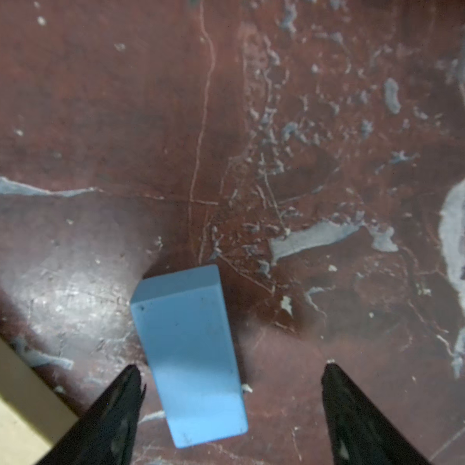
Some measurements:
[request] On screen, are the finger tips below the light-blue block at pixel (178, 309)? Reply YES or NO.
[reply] YES.
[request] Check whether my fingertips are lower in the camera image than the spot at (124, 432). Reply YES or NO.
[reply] NO.
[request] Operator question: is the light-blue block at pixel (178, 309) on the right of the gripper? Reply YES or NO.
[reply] NO.
